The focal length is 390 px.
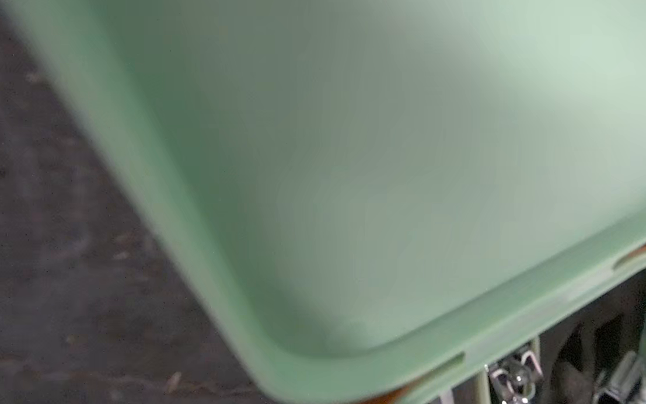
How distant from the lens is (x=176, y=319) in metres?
0.073

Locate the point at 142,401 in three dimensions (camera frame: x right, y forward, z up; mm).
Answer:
(-31, 77, -34)

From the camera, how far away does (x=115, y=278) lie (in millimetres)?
68

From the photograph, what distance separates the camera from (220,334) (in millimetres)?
77

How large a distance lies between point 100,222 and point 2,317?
18mm

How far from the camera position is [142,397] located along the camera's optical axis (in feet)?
0.251

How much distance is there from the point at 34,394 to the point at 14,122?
0.131ft

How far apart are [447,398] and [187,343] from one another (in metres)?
0.053

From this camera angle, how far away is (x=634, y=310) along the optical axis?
3.80 inches

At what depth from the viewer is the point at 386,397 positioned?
0.074 metres

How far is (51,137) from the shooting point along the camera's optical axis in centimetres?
6.0

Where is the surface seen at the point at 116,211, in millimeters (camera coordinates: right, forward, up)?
(-29, 65, -2)

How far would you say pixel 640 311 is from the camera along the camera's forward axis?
97 mm

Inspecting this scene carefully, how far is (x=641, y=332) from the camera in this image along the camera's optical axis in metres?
0.102

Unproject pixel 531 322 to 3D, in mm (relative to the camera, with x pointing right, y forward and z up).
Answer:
(43, 73, -24)
